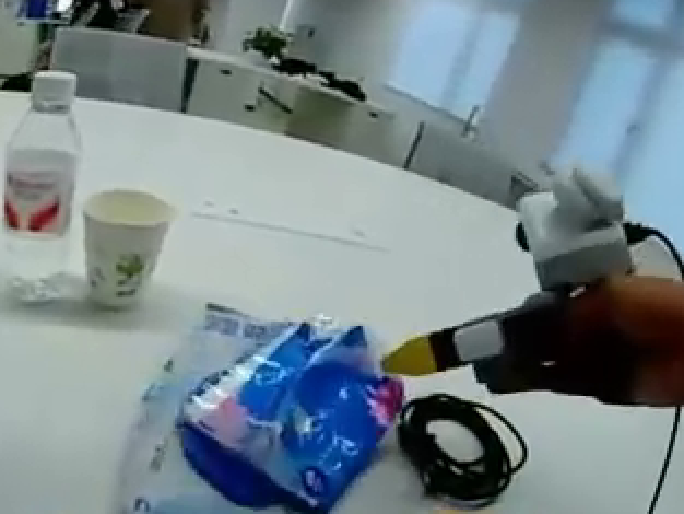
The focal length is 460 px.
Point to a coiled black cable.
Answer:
(460, 447)

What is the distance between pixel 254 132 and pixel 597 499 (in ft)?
3.380

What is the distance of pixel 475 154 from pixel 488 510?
167.7 cm

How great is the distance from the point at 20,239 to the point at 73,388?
117mm

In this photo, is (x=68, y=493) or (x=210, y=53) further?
(x=210, y=53)

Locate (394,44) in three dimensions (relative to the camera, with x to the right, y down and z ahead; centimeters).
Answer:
(59.3, -216.4, 436.5)

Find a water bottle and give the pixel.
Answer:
[40, 217]

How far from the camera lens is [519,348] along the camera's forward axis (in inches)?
10.03

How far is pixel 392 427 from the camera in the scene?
341 mm

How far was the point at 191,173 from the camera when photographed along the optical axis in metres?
0.673

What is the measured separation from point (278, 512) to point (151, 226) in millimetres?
212

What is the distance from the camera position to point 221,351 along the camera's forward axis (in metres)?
0.318

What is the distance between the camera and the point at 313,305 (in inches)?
18.09

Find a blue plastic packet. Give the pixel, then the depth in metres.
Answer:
(258, 447), 0.237 metres

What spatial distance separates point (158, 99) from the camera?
136.8cm

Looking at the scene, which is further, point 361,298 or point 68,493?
point 361,298

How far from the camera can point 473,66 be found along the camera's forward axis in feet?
11.296

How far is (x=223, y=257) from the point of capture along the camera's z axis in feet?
1.571

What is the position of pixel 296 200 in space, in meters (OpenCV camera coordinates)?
(-0.071, -0.091, 0.730)

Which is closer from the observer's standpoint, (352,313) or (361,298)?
(352,313)
